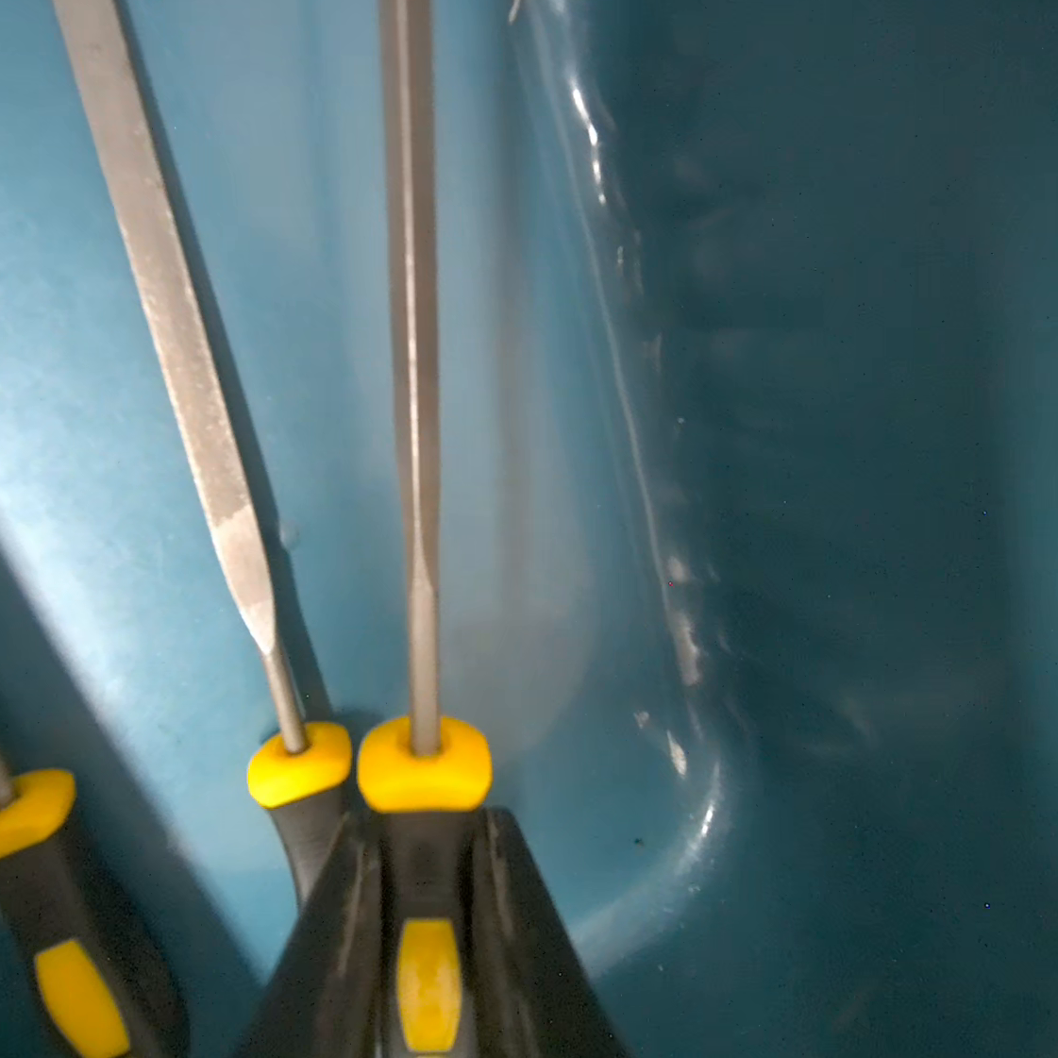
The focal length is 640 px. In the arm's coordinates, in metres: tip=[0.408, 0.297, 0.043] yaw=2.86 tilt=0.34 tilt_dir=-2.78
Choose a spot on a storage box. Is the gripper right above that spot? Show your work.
Storage box: at (829, 424)
Where the gripper would land: (445, 858)
Gap right in the image ≈ 0.051 m
Gap up in the image ≈ 0.061 m
Image right, in the arm's axes = (cos(yaw), sin(yaw)) = (cos(2.86), sin(2.86)) = (-0.961, 0.278)
Image up, in the arm's axes = (-sin(yaw), cos(yaw)) = (-0.278, -0.961)
Move = gap right · image right + gap up · image up = 0.051 · (-0.961, 0.278) + 0.061 · (-0.278, -0.961) = (-0.066, -0.044) m
Goal = tip + move = (0.408, 0.297) + (-0.066, -0.044) = (0.342, 0.253) m
Distance to move = √((-0.066)² + (-0.044)²) = 0.079 m
Lined up (within 0.02 m)? 0.079 ≥ 0.02, so no
